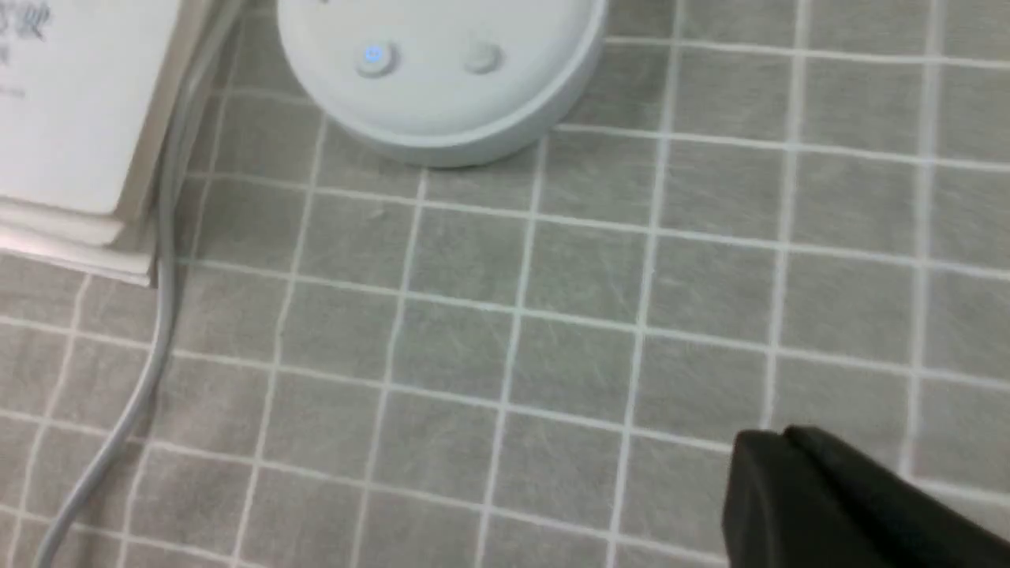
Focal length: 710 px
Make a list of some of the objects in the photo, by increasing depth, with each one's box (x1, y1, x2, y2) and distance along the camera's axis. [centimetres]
white round device: [278, 0, 608, 167]; 27.2 cm
stack of white cards: [0, 0, 214, 285]; 28.5 cm
gray cable: [33, 0, 245, 568]; 30.0 cm

